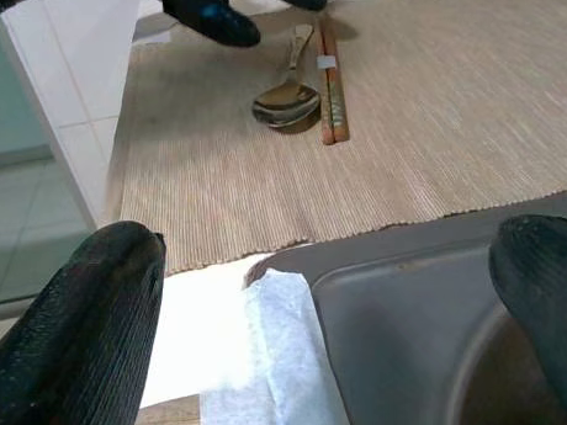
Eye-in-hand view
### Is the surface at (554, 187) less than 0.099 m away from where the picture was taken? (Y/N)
N.

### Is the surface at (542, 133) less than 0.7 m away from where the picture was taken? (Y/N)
Y.

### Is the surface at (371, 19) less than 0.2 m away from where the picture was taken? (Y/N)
N.

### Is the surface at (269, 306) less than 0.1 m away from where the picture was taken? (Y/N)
N.

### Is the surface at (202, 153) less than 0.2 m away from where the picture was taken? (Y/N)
N.

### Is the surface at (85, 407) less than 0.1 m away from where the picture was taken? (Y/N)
Y.

